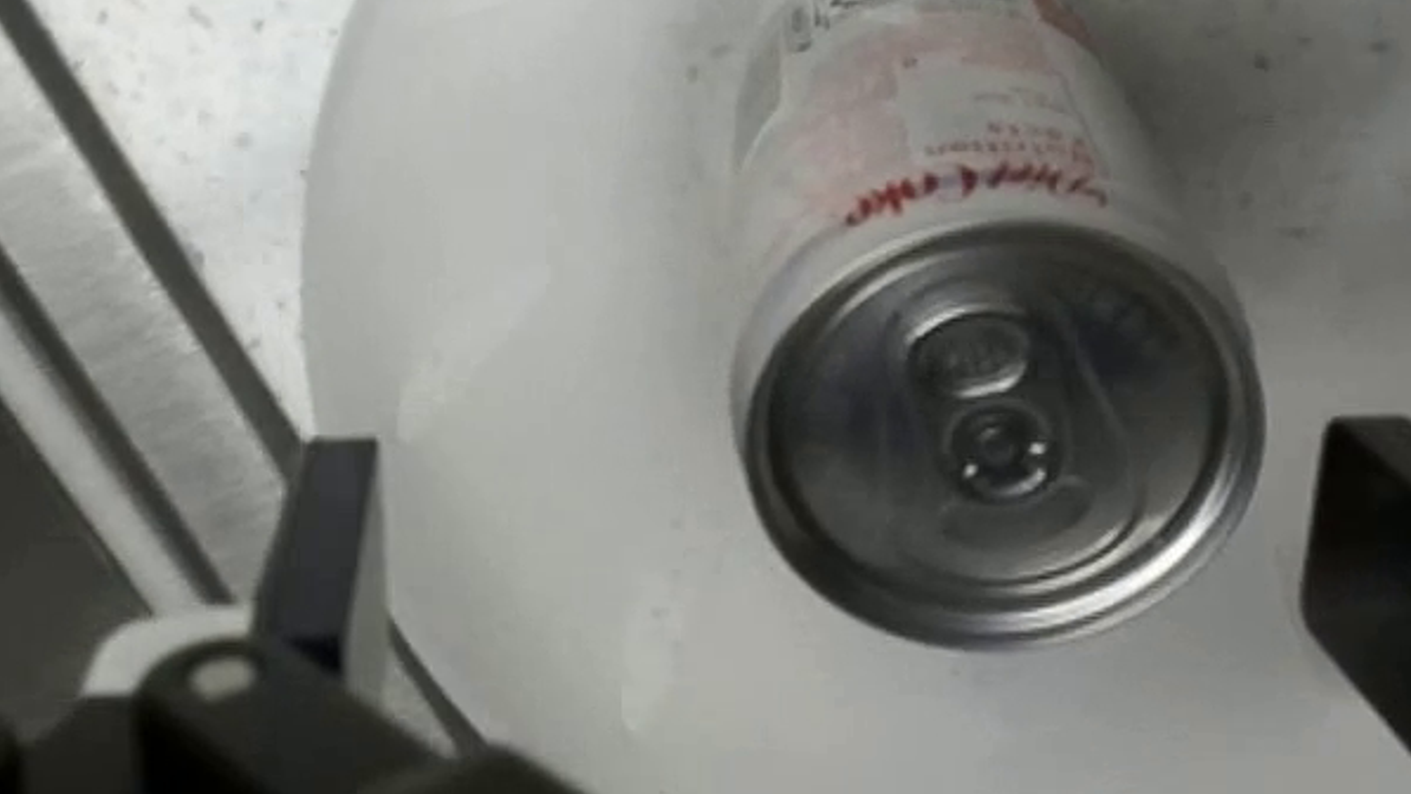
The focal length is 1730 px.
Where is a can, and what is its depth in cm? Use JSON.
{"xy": [996, 395], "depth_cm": 17.9}
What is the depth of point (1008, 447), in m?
0.182
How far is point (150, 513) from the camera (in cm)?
32.5
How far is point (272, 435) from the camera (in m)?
0.317
